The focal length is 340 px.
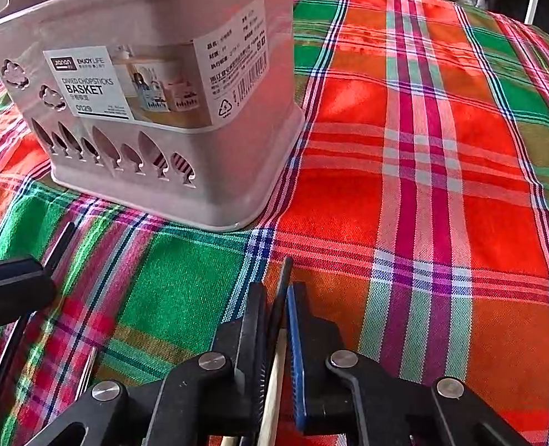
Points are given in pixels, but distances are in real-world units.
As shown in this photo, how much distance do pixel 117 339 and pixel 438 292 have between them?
0.130 meters

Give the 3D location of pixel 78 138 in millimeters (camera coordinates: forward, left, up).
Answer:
(143, 95, 40)

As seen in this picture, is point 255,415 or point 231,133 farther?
point 231,133

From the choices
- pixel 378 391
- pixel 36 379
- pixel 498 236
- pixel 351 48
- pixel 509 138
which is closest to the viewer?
pixel 378 391

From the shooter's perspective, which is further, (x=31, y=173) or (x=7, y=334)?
(x=31, y=173)

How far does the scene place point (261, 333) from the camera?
0.093 metres

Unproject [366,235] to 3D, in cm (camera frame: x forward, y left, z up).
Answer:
(14.0, -3.9, -0.6)

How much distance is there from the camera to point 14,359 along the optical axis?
4.59 inches

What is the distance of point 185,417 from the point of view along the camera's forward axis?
0.195ft

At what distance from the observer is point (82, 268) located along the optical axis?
0.144 metres

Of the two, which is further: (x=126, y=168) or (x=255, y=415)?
(x=126, y=168)

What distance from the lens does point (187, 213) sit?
0.501ft

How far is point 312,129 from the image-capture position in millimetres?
186

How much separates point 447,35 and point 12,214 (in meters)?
0.386

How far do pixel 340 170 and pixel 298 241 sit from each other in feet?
0.148

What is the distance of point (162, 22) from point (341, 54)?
0.195 m

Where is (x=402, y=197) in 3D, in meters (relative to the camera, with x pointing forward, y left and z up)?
(0.151, -0.059, 0.011)

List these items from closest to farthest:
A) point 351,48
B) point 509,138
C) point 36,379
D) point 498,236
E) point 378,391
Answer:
1. point 378,391
2. point 36,379
3. point 498,236
4. point 509,138
5. point 351,48

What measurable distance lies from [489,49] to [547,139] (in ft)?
0.442

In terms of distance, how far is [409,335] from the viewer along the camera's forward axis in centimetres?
11.5

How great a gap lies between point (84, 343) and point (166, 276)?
0.157 ft

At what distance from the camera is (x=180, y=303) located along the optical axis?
132 millimetres

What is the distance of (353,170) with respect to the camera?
0.536 feet
